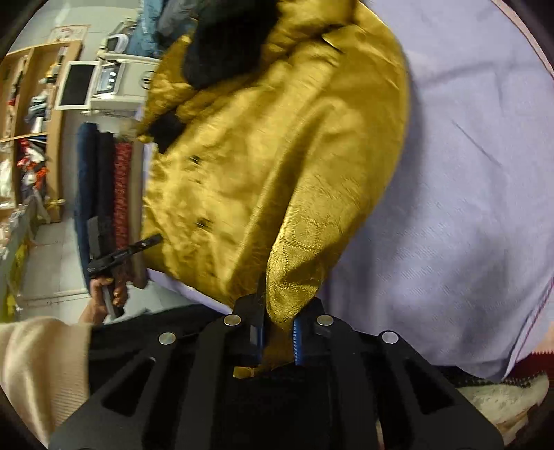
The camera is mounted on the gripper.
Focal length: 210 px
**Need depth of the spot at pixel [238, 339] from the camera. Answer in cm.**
7.0 centimeters

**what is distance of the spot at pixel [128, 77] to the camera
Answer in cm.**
84.0 centimeters

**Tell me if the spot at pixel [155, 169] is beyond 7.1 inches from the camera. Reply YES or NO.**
YES

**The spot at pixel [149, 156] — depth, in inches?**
21.2 inches

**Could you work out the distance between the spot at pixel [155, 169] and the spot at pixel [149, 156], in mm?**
248 millimeters

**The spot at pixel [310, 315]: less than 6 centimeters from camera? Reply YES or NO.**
NO

